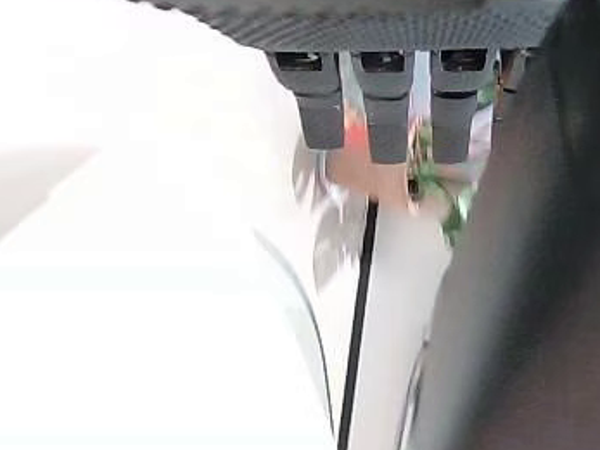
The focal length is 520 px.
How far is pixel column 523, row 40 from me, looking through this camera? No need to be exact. 3 inches.
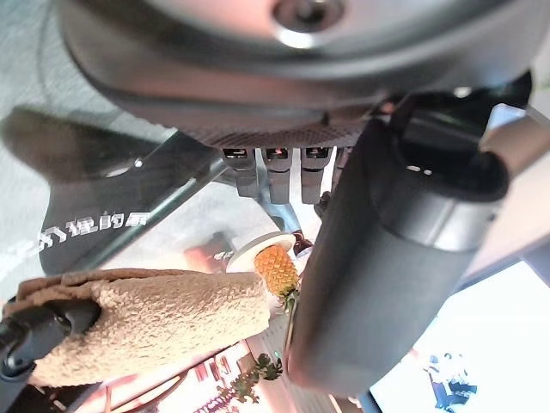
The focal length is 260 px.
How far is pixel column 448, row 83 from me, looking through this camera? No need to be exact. 2 inches.
